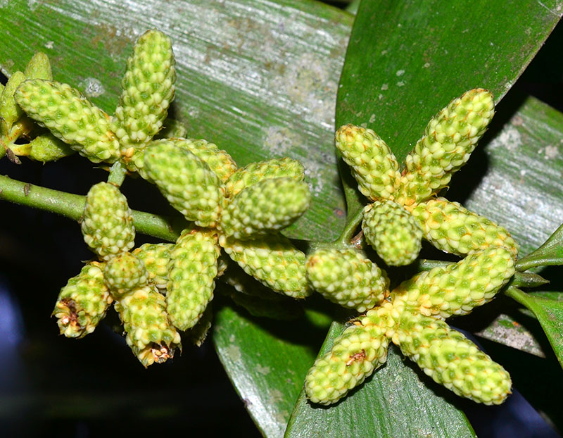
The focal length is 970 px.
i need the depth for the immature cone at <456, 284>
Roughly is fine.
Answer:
10 cm
